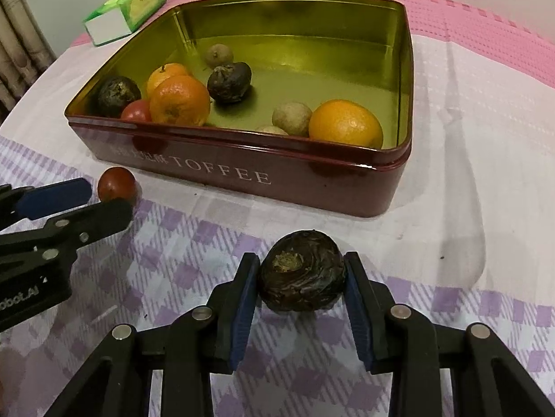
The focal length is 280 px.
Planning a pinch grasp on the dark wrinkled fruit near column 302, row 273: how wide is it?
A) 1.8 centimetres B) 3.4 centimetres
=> B
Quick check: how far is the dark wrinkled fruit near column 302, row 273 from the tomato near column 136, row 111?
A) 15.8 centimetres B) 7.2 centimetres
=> A
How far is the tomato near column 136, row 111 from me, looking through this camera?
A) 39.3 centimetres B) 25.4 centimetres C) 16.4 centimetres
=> C
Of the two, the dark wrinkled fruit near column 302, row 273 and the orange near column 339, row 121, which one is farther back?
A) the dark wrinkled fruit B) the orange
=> B
